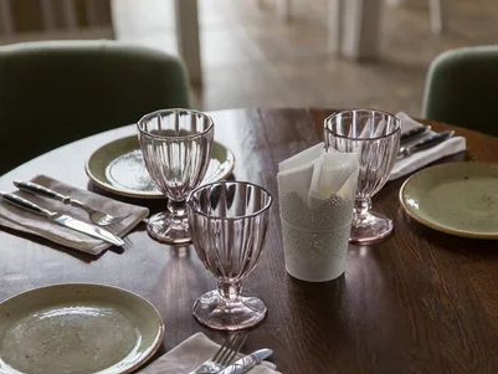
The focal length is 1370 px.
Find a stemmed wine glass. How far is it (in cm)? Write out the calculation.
Pixel: (229, 250)
Endpoints: (229, 182), (229, 329)
Size in the image = 329 - 182 = 147 px
Actual size ≈ 15.9 cm
Distance from the camera = focal length * actual size / size in the image = 1370 * 15.9 / 147 = 148.2 cm
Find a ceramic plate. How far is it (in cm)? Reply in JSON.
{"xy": [66, 337], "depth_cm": 145.3}
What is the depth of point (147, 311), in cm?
148.2
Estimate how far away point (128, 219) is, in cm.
167.8
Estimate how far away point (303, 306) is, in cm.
150.9
